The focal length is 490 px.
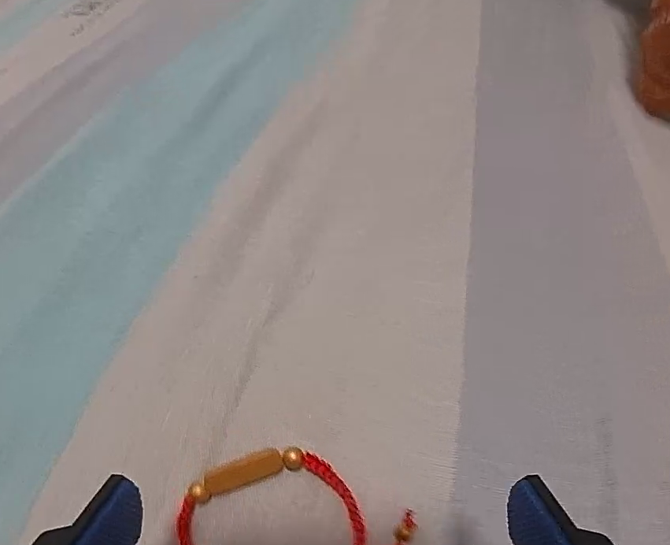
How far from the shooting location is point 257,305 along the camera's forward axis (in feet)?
0.712

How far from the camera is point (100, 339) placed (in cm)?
19.7

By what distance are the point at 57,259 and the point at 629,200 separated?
15.11 inches

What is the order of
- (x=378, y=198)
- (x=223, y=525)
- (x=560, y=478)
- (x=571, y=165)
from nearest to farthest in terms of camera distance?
(x=223, y=525), (x=560, y=478), (x=378, y=198), (x=571, y=165)

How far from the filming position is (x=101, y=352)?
0.192 metres

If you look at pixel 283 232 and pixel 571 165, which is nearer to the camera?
pixel 283 232

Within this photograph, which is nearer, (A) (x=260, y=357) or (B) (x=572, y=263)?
(A) (x=260, y=357)

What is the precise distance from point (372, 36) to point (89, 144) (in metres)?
0.302

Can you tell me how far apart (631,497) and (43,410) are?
0.821 ft

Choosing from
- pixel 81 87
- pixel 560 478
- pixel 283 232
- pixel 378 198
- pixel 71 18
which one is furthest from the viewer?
pixel 71 18

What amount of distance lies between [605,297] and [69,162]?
34.9 centimetres

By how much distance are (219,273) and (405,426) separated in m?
0.113

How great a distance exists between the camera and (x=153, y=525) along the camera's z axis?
0.466ft

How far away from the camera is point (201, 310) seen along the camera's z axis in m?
0.213

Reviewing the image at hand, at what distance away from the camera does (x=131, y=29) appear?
48.8 cm

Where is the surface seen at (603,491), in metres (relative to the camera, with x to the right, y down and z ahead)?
(0.111, 0.085, 0.161)

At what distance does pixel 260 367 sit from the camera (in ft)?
0.635

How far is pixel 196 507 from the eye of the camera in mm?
149

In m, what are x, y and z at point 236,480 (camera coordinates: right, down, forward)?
(-0.035, 0.072, 0.155)

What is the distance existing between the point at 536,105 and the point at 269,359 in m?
0.350

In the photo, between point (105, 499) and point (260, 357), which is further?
point (260, 357)

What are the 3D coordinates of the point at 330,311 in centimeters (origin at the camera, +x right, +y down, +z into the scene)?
(-0.2, 1.7, 21.8)

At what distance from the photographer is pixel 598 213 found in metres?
0.299
